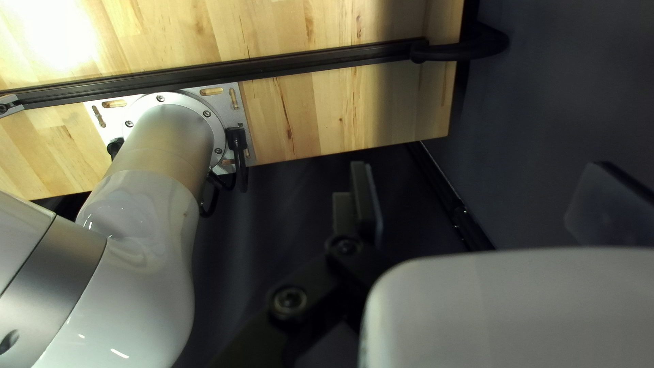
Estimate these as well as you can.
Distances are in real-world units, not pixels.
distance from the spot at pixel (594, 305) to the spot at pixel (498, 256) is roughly 1.8 centimeters
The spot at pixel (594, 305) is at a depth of 6.7 centimeters.
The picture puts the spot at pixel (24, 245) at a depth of 21.0 centimeters.
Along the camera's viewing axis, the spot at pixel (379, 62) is 44.7 centimeters out.
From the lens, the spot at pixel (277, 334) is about 8.7 centimeters away.
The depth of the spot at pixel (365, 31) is 43.4 centimeters.
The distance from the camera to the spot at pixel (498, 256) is 7.8 centimeters.
